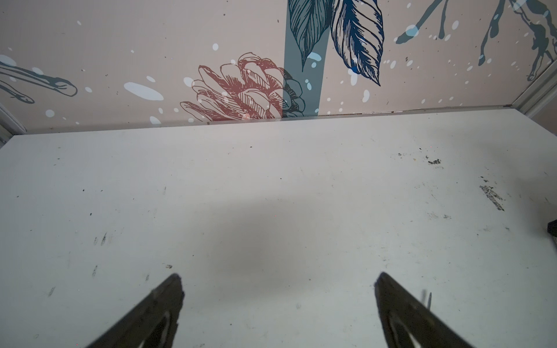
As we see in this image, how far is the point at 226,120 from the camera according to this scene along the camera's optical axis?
0.451m

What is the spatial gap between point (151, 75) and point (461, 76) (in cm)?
68.3

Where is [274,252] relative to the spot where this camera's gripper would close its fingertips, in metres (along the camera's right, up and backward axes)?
(-0.002, -0.049, -0.158)

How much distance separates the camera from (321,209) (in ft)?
0.963

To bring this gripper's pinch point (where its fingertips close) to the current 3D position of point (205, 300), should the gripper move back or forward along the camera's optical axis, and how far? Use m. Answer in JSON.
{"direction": "forward", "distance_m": 0.122}

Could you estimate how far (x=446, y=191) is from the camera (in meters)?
0.325

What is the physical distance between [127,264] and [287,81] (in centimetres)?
39.0

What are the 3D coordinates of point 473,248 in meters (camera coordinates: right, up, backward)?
(0.267, -0.100, -0.266)

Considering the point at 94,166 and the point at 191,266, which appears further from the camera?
the point at 94,166

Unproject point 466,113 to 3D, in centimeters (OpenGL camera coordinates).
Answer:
(45.9, 12.6, -47.3)

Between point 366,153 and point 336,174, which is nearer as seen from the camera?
point 336,174

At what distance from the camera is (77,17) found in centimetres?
29.9

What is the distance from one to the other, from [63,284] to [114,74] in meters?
0.321

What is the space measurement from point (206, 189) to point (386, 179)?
299mm

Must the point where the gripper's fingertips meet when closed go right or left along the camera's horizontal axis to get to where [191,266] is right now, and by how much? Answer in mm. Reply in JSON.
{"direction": "left", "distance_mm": 103}

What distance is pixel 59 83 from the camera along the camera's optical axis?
0.352 m

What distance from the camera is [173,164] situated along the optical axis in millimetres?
334

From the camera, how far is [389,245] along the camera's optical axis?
0.864 feet

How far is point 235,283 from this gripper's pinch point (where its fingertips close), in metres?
0.160

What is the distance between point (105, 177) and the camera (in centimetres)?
31.1

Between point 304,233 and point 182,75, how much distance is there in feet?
1.151

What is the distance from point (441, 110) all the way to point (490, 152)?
169mm

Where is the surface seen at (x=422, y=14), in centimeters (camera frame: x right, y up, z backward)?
(27.1, 27.1, -36.5)

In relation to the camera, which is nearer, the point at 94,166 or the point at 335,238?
the point at 335,238

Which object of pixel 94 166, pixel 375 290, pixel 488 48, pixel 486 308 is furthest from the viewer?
pixel 488 48

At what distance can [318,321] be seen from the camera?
0.684 ft

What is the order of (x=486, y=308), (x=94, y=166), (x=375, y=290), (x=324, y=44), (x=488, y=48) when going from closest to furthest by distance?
(x=375, y=290) < (x=486, y=308) < (x=94, y=166) < (x=324, y=44) < (x=488, y=48)
